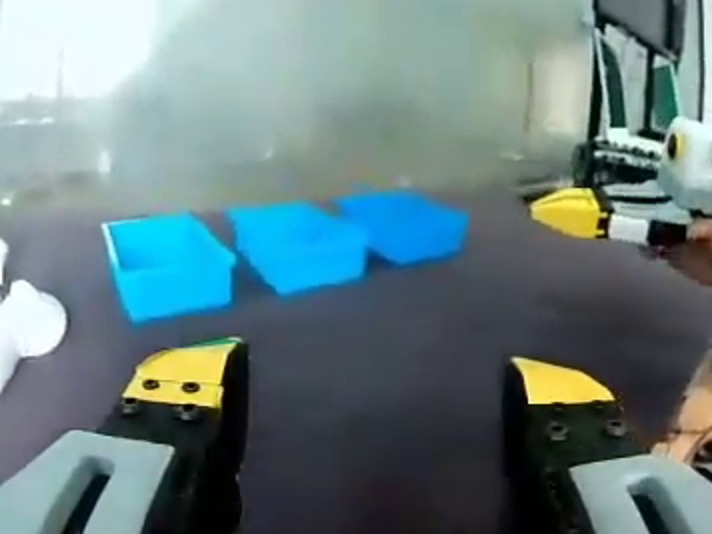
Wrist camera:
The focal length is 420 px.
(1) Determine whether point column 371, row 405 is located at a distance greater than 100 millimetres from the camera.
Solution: yes
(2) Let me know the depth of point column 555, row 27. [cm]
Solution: 108 centimetres
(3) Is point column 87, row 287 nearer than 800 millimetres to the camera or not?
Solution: yes
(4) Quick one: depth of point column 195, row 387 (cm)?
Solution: 9 centimetres
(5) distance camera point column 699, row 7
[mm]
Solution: 2144 millimetres
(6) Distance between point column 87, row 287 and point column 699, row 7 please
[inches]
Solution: 163 inches
